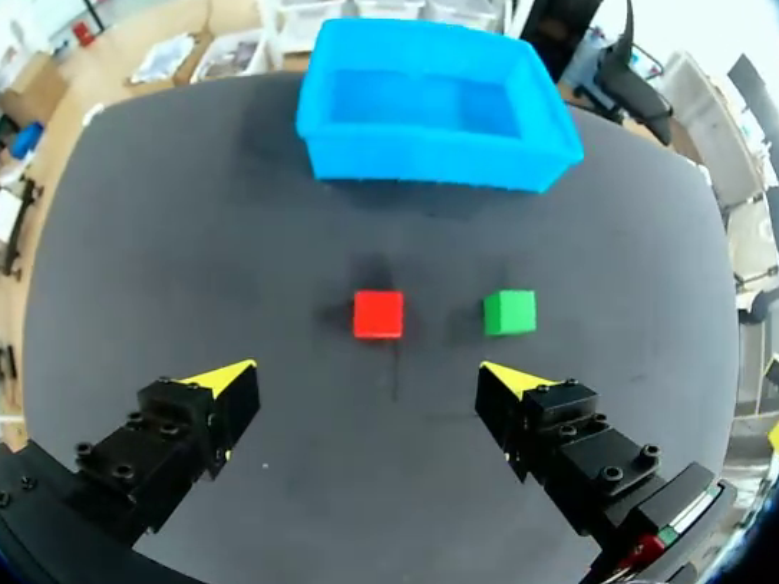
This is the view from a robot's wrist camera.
If the photo were rotated 180 degrees, which side of the small red cube @ (379, 314) would the small green cube @ (511, 313) be on, right or left?
Answer: left
After a horizontal flip of the picture, would the small green cube @ (511, 313) sit further to the right or left than the small red cube @ (379, 314)?
Answer: left
The small red cube @ (379, 314) is smaller than the open blue plastic box @ (433, 155) in real life: true or false?
Answer: true
